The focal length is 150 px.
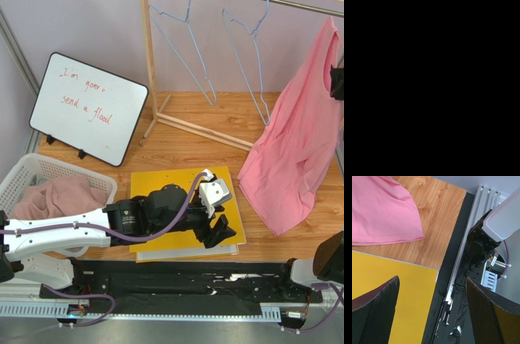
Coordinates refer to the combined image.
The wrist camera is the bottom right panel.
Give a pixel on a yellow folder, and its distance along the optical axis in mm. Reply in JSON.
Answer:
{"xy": [352, 281], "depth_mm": 279}

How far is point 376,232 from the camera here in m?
0.42

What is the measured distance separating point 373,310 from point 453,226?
44.2 centimetres

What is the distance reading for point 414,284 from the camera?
0.28 metres

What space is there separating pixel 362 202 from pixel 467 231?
0.34 metres

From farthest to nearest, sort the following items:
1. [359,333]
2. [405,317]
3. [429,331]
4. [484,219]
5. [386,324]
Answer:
[429,331], [484,219], [405,317], [386,324], [359,333]

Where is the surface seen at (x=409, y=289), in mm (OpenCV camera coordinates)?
(-48, 54, 274)

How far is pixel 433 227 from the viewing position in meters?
0.48

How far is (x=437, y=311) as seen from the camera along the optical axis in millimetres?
392

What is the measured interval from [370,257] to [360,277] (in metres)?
0.04

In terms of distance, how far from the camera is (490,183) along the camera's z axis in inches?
22.56

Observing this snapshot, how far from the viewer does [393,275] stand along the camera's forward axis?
0.932 ft

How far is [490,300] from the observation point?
91mm

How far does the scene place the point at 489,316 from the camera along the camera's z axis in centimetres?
8.7

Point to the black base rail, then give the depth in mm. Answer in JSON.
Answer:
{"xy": [449, 253], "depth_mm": 460}

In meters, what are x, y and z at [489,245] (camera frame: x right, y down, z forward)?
(0.119, -0.032, 0.335)

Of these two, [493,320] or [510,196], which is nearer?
[493,320]

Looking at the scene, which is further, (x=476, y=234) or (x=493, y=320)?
(x=476, y=234)

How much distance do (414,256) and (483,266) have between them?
7.92 inches
